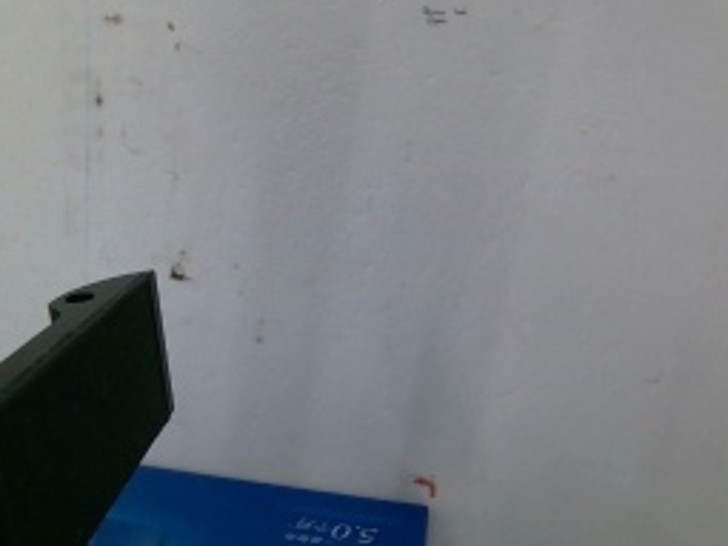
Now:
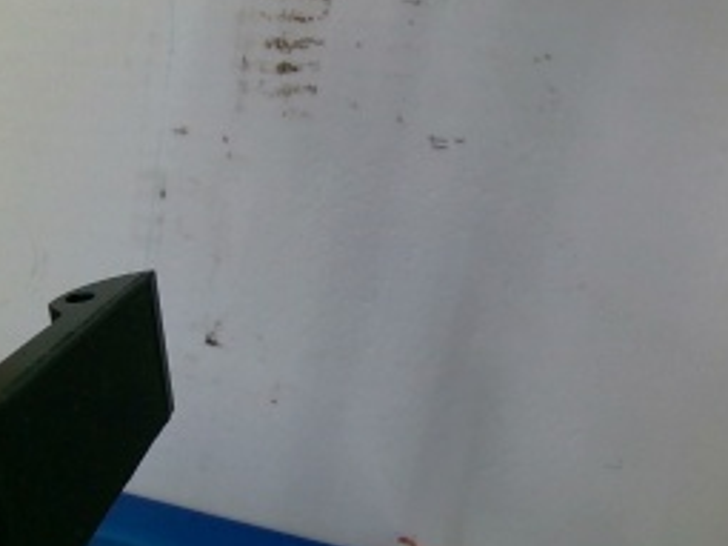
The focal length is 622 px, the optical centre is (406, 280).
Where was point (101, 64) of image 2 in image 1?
out of view
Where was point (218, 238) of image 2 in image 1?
[174, 151]
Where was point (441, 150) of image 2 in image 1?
[438, 24]
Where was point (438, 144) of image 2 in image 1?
[434, 17]
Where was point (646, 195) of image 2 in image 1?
[683, 66]
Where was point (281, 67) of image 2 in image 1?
out of view
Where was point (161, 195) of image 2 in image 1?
[97, 102]
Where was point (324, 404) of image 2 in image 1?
[318, 338]
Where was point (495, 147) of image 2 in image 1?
[503, 17]
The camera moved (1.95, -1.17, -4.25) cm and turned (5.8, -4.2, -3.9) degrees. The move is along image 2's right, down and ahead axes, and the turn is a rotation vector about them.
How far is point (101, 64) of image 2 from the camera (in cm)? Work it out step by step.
Same point in image 1: out of view, so can't triangulate
Depth by eye ~ 30.8 cm
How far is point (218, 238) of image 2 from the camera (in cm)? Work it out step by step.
Same point in image 1: (174, 151)
Lens distortion: small
With the camera's turn undone = (174, 151) rotated by (-5.8, 4.2, 3.9) degrees = (235, 204)
Parallax in y = 204 - 238 = -34 px
Pixels from centre = 204 - 280 = -76 px
Depth = (focal length * move down - pixels from centre * move ahead) / parallax = (622 * (-1.17) - (-76) * (-4.25)) / (-34) = (-727.74 - 323) / (-34) = -1050.74 / (-34) = 30.9 cm
